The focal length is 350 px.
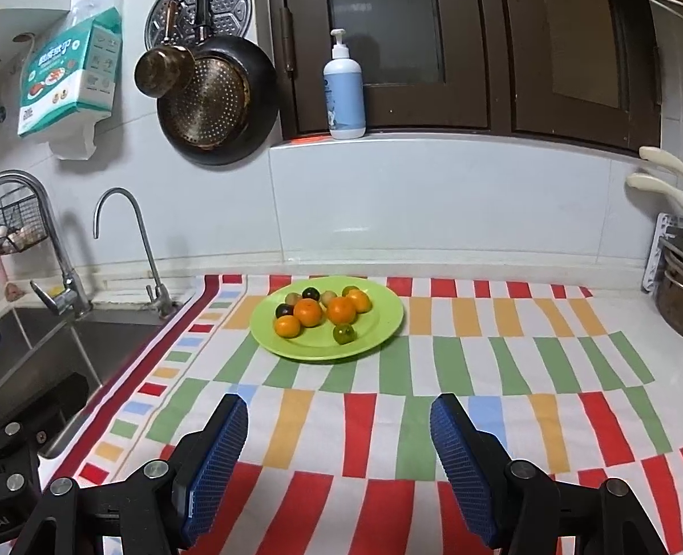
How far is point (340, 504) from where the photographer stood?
0.821 ft

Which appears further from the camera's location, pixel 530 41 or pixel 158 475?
pixel 530 41

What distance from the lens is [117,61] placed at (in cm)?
47.5

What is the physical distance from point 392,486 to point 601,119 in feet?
2.263

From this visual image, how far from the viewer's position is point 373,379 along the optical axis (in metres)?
0.393

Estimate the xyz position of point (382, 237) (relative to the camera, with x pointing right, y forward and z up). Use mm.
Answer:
(68, 586, 68)

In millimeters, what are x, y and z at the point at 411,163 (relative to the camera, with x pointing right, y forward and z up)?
(108, 525, 179)

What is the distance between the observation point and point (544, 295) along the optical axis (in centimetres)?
52.5

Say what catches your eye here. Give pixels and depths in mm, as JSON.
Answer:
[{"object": "pan", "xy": [214, 107], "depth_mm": 477}, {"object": "cloth", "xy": [490, 413], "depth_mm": 326}, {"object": "green plate", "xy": [379, 335], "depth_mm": 445}]

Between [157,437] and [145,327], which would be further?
[145,327]

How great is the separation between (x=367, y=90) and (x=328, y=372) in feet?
1.505

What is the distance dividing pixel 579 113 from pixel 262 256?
654 millimetres

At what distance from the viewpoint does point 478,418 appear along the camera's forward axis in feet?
1.053

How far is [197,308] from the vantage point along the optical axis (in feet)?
1.919

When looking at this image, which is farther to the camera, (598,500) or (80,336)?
(80,336)

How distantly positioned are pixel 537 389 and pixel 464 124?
43.9cm

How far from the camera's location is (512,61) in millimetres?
474

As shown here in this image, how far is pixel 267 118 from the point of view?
0.502m
